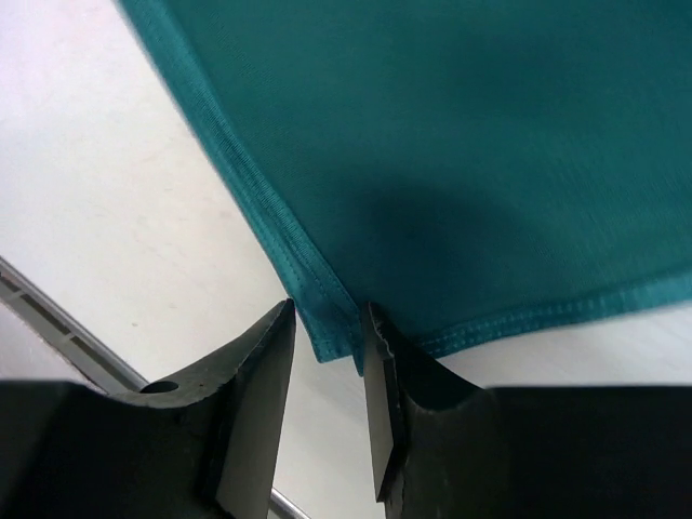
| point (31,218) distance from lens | 226 mm |
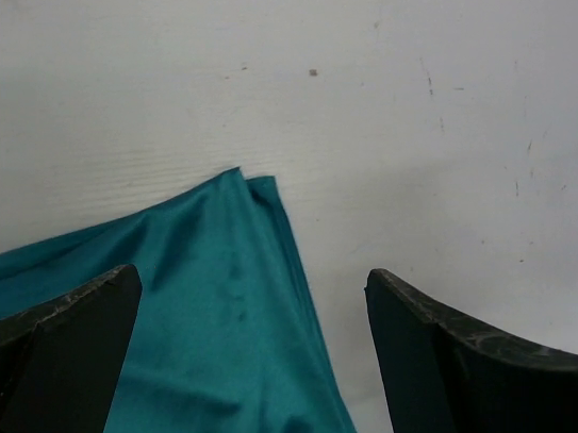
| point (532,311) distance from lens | 409 mm |
